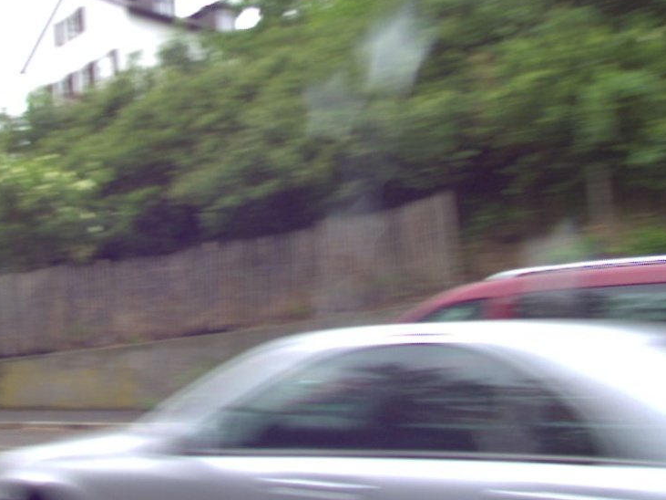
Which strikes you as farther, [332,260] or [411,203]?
[411,203]

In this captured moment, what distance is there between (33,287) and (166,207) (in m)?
3.97

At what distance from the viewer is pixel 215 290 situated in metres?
15.5

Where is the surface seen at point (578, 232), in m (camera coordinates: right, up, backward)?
(3.54, 0.22, -14.48)

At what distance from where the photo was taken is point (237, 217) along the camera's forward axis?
53.0 feet

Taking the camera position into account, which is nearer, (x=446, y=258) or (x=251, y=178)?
(x=446, y=258)

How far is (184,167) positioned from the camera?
57.0ft

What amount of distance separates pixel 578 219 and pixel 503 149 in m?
1.53

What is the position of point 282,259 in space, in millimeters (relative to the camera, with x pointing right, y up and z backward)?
(-922, -174, -16306)

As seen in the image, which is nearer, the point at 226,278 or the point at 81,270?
the point at 226,278

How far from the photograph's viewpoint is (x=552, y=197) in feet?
48.7

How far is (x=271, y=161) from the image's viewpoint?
1538 cm

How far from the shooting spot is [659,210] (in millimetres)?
13877

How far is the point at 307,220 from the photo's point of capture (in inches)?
619

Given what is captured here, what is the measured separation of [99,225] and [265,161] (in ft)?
12.8

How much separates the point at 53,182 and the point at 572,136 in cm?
876

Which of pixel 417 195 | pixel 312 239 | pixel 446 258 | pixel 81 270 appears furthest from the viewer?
pixel 81 270

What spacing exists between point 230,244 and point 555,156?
7.21 m

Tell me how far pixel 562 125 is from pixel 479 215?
9.72 ft

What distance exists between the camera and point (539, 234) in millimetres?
14856

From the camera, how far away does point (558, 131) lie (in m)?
14.1

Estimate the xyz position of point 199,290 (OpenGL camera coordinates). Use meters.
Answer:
(-2.31, -0.67, -15.46)

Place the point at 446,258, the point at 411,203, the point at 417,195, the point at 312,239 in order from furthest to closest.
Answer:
the point at 411,203 → the point at 417,195 → the point at 312,239 → the point at 446,258
